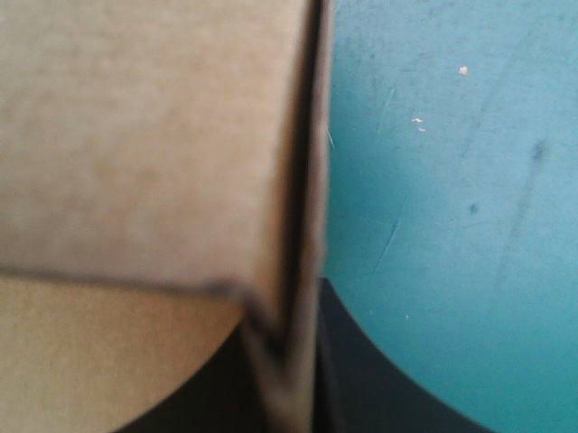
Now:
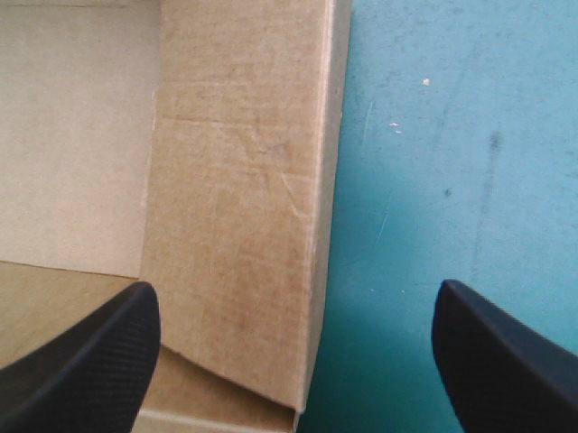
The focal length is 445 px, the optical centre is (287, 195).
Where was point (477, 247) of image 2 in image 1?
[500, 275]
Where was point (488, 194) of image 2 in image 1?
[521, 215]
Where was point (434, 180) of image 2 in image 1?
[459, 193]
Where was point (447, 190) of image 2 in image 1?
[473, 206]
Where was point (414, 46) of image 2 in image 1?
[454, 23]
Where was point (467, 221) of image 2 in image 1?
[492, 244]
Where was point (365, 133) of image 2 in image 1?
[381, 127]
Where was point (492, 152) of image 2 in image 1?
[534, 165]
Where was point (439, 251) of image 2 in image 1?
[454, 275]
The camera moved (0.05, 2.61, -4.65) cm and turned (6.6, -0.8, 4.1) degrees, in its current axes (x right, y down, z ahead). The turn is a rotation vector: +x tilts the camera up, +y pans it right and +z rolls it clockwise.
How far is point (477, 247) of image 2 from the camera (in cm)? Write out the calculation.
In image 1: (500, 275)
Lens distortion: small
With the camera's turn undone = (500, 275) rotated by (-6.6, 0.8, -4.1) degrees = (521, 314)
Disparity in y = 314 - 247 = 67 px
Pixels from centre = 314 - 195 = 119 px
Depth = (focal length · move down - pixels from centre · move ahead) / disparity = (445 · 2.61 - 119 · (-4.65)) / 67 = (1161.45 - (-553.35)) / 67 = 1714.8 / 67 = 25.6 cm
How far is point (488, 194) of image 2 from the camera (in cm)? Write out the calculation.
In image 1: (521, 215)
Lens distortion: small
With the camera's turn undone = (521, 215) rotated by (-6.6, 0.8, -4.1) degrees = (534, 250)
Disparity in y = 250 - 194 = 56 px
Pixels from centre = 250 - 195 = 55 px
Depth = (focal length · move down - pixels from centre · move ahead) / disparity = (445 · 2.61 - 55 · (-4.65)) / 56 = (1161.45 - (-255.75)) / 56 = 1417.2 / 56 = 25.3 cm
